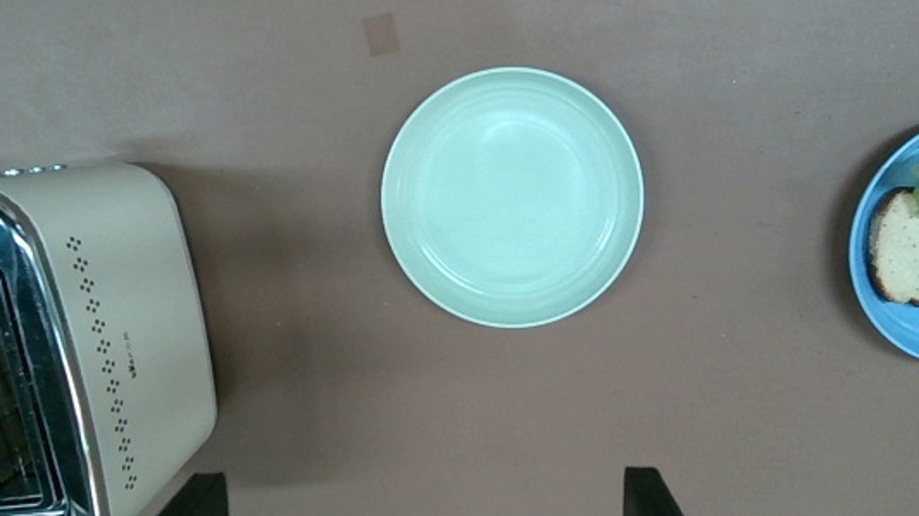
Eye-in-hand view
the plate at (511, 173) physical width: 199 millimeters
distance camera to the slice at (902, 232): 507 millimeters
larger camera distance the toaster or the plate at (511, 173): the plate
